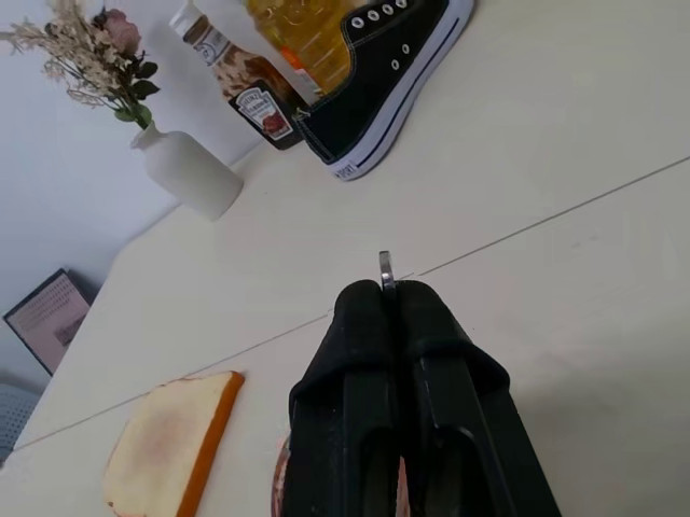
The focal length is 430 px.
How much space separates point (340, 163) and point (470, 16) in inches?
8.18

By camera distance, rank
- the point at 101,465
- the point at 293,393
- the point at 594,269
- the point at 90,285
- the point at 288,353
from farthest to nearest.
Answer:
the point at 90,285
the point at 101,465
the point at 288,353
the point at 594,269
the point at 293,393

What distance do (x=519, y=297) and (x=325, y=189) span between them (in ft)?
0.808

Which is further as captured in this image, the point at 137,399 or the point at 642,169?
the point at 137,399

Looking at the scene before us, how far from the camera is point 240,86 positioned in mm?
483

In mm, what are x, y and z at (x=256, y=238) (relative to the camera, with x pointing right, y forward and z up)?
(-90, 458, 22)

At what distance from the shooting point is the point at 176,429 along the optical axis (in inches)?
12.77

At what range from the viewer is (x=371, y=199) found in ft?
1.152

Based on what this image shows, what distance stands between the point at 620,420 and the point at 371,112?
29.1 centimetres

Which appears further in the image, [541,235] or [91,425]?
[91,425]

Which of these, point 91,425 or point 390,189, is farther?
point 91,425

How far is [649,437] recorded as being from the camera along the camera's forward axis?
14.6cm

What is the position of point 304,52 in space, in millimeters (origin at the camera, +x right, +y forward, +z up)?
(-38, 454, 222)

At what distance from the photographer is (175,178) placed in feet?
1.742

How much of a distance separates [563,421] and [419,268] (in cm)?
12.2

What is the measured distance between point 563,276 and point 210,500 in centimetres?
25.1

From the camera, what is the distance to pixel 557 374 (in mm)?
178

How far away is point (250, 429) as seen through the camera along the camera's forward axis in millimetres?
287

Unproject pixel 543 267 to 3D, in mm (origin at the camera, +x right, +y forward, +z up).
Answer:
(102, 211, -4)

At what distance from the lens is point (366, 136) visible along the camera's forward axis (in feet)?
1.186

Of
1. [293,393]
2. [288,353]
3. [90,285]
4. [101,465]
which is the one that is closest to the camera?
[293,393]

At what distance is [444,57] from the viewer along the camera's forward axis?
1.328 ft

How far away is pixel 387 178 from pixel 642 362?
233 mm
